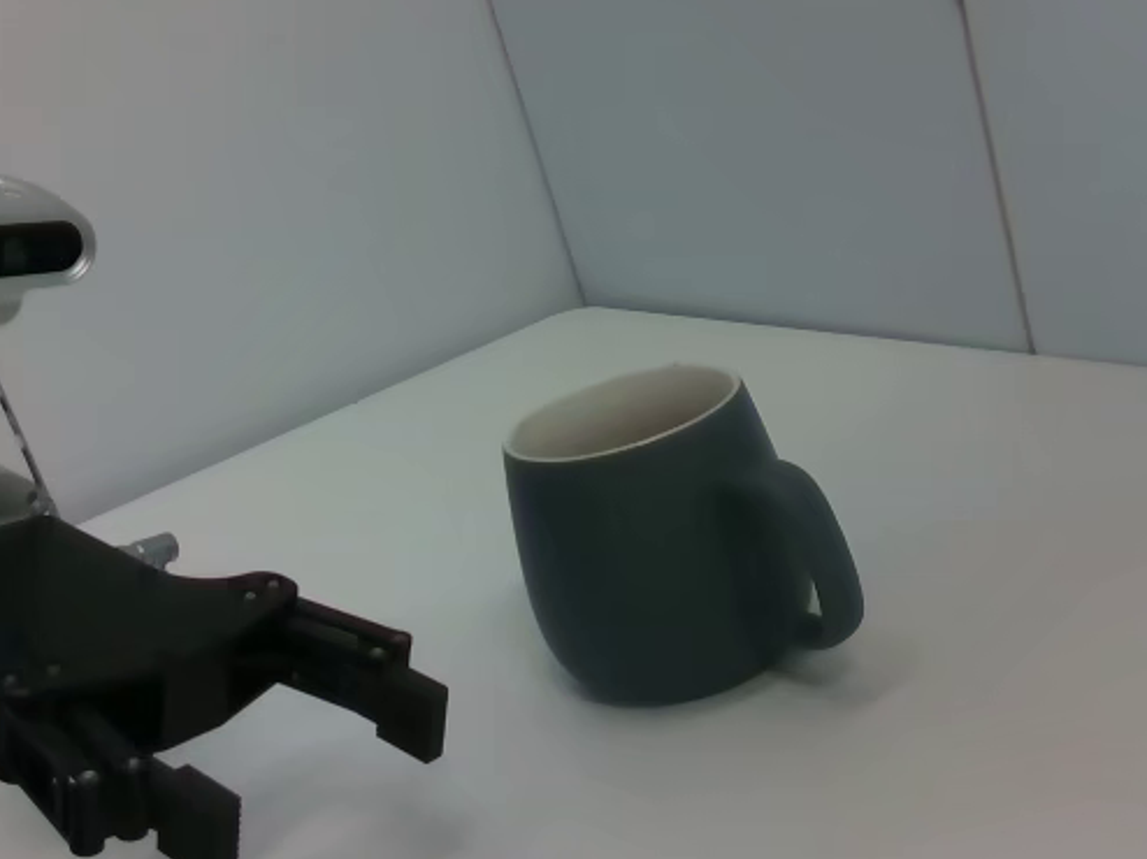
- the cup z distance from camera (meters): 0.43
- width of the cup in scene (meters): 0.10
